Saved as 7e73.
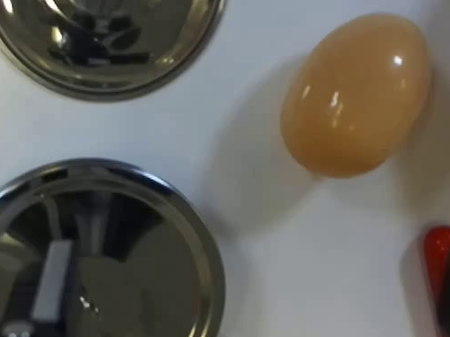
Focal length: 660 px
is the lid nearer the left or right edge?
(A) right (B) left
(B) left
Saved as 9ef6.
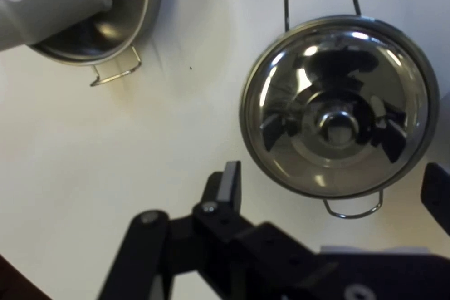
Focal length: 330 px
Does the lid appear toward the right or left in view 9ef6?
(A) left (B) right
(B) right
